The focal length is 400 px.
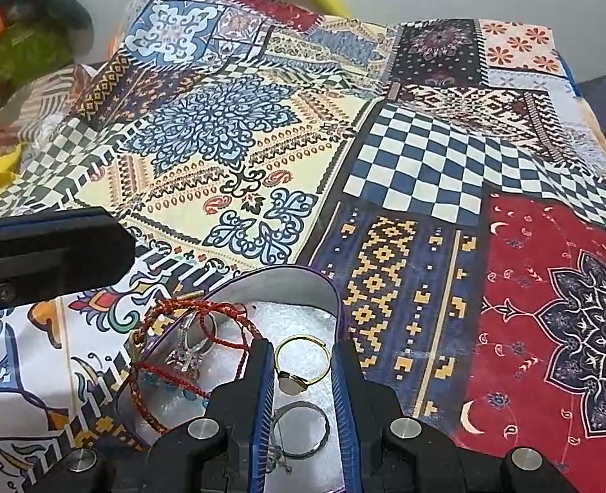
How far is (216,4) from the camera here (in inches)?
19.84

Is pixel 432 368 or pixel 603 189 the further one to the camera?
pixel 603 189

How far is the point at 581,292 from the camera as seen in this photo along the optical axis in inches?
6.55

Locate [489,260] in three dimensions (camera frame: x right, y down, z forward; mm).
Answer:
(96, 7, 189)

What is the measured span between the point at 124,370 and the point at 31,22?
1651mm

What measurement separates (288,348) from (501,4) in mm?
1333

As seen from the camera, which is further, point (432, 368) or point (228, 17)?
point (228, 17)

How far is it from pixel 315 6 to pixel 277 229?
1208 mm

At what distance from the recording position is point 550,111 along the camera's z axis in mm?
410

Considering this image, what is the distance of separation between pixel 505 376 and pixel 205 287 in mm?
151

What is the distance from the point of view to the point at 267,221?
22.2cm

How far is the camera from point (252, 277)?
0.554 feet

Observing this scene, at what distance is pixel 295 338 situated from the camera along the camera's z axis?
15.7 centimetres

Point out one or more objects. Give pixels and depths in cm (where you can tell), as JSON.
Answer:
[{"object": "patchwork bedspread", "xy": [438, 164], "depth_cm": 24.7}, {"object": "gold ring", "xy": [303, 361]}, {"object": "red cord bracelet", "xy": [206, 338]}, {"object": "silver ring", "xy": [301, 430]}, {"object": "purple-rimmed tray", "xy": [331, 306], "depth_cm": 15.8}]

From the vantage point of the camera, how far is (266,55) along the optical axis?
0.480 metres

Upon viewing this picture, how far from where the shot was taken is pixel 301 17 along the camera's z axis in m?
0.615

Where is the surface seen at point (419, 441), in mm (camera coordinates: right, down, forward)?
(24, 39, 71)

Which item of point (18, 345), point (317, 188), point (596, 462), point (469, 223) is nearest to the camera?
point (596, 462)
